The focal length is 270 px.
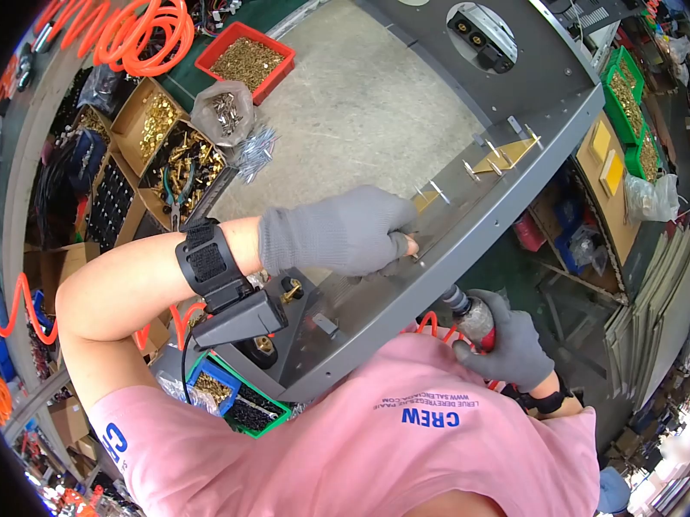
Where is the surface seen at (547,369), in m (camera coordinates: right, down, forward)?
(0.237, 0.135, 0.225)

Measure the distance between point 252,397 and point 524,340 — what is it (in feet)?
1.77

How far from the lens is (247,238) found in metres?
0.15

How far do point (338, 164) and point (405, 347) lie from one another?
0.35 meters

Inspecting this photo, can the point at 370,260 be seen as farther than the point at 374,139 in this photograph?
No

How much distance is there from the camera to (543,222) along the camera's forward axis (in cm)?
92.8

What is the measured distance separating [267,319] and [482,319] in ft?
0.68

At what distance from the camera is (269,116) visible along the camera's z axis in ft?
1.51

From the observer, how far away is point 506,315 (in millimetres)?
239

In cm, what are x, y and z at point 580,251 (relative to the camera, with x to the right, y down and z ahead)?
(107.1, -2.5, 85.6)

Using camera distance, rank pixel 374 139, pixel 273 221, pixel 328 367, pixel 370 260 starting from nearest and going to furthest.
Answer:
pixel 273 221 < pixel 370 260 < pixel 328 367 < pixel 374 139

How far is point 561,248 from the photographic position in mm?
936

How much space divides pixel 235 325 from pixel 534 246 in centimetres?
140.2

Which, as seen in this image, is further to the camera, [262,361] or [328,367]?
[262,361]

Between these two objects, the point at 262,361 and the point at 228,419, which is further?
the point at 228,419

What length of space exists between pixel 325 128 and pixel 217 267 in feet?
1.34

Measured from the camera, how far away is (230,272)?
0.16 meters

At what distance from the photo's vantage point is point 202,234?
0.469 feet

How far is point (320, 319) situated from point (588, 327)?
2.62m

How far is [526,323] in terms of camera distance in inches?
9.53

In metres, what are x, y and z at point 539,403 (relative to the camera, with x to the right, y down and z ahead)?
(0.241, 0.188, 0.229)

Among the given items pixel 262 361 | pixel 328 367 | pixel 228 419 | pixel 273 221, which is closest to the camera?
pixel 273 221

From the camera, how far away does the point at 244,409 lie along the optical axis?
0.53 meters
